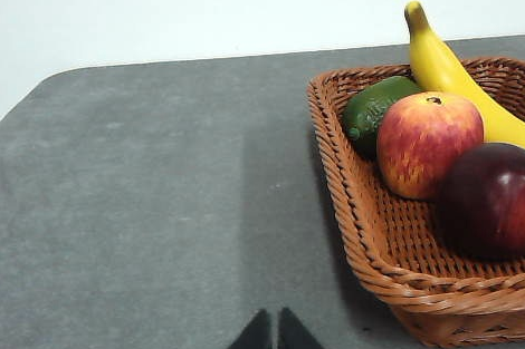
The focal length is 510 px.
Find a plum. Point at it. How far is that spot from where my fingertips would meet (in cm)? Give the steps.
Where the fingertips would meet: pixel (279, 324), depth: about 12.3 cm
Plum: pixel (498, 199), depth: about 26.7 cm
Forward = object depth - fingertip depth = 26.7 - 12.3 = 14.4 cm
Right of the fingertips: about 11.6 cm
Down from the fingertips: about -3.1 cm
Distance = sqrt(forward^2 + right^2 + down^2) = sqrt(14.4^2 + 11.6^2 + (-3.1)^2) = 18.7 cm
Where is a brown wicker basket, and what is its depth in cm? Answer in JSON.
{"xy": [356, 236], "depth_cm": 24.3}
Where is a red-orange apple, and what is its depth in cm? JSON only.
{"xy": [429, 142], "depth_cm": 31.8}
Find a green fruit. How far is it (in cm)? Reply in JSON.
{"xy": [373, 108], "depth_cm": 38.4}
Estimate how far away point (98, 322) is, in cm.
28.8
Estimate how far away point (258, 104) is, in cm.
55.6
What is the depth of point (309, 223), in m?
0.358
